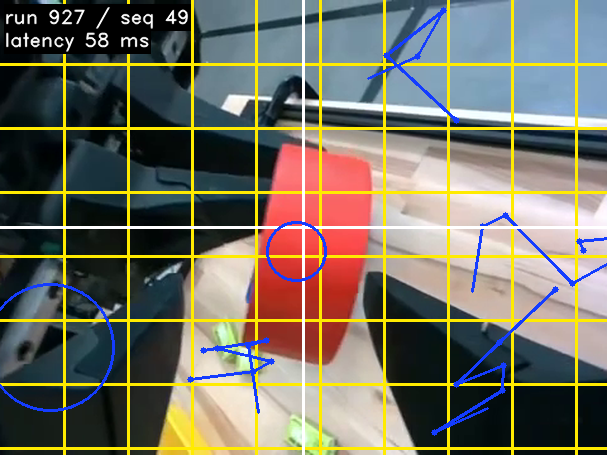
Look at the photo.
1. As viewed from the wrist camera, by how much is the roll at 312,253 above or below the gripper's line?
1.3 cm up.
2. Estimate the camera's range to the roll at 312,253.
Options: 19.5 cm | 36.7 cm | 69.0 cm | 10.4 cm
10.4 cm
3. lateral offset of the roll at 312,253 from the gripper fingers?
0.7 cm right.
